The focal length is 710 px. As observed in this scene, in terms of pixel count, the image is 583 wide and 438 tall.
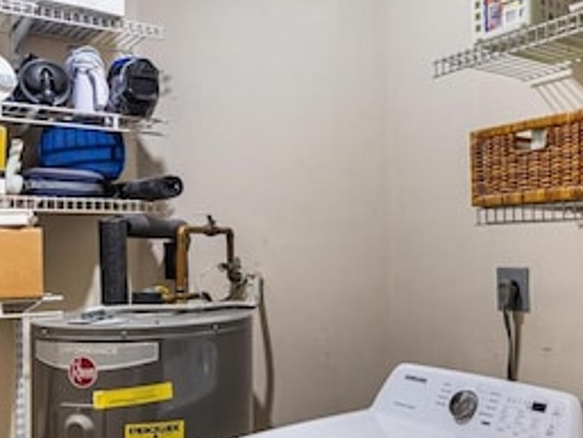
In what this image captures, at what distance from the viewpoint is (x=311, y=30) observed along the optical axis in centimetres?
252

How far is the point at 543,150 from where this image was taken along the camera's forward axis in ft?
4.38

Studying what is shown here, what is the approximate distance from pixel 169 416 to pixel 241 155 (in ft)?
3.26

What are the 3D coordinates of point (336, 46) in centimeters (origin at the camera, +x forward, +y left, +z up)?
(251, -17, 59)

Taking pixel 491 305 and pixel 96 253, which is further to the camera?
pixel 96 253

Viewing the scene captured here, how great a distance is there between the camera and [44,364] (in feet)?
6.19

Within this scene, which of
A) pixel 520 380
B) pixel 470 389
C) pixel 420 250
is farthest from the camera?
pixel 420 250

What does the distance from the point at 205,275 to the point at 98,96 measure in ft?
2.12

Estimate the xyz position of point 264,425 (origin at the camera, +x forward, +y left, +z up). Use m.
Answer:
(2.41, 0.08, -0.70)

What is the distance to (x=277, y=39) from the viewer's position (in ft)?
8.28

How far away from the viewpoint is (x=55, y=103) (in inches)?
86.5

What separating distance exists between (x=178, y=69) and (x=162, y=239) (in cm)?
60

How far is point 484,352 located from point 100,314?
1.07m

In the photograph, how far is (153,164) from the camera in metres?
2.49

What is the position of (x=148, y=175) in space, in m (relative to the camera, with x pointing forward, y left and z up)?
(2.48, 0.45, 0.14)

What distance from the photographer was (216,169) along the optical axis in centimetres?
249

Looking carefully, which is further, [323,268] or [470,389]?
[323,268]

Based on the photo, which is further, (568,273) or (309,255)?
(309,255)

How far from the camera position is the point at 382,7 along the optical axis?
8.19ft

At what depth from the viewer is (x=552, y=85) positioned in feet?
5.93

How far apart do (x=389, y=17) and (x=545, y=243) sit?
3.51ft

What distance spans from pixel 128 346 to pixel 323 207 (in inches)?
35.8

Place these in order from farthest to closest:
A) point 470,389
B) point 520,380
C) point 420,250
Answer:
point 420,250, point 520,380, point 470,389
